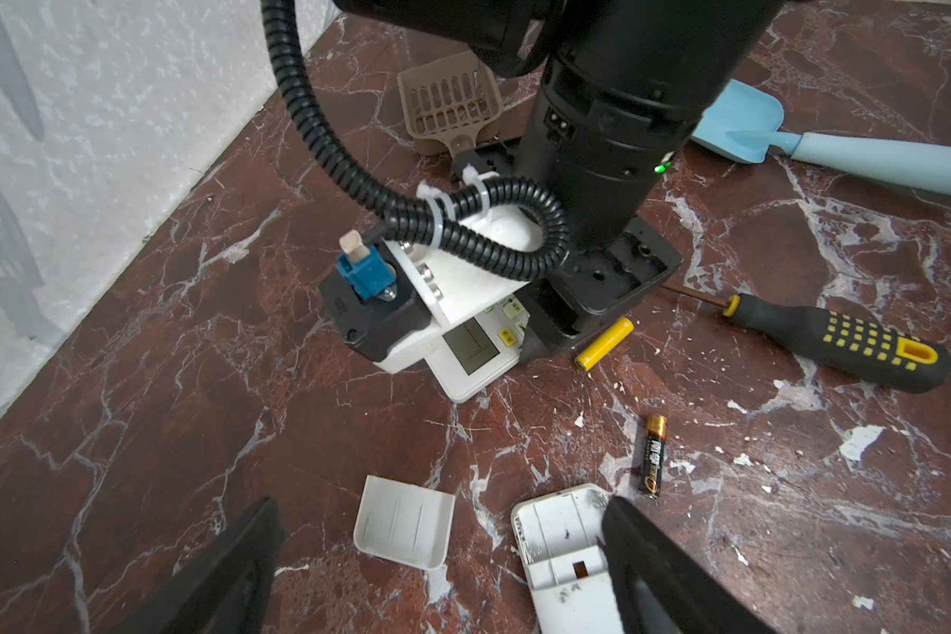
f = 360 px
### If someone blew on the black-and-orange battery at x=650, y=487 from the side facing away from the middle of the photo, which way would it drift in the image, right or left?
Left

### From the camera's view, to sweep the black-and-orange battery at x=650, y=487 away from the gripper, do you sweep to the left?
No

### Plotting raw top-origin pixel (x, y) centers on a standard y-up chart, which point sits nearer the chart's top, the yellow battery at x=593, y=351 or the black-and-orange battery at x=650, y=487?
The black-and-orange battery

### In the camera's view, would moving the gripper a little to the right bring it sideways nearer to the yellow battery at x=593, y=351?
Yes

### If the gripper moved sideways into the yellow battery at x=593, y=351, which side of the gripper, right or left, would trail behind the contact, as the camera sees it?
Left

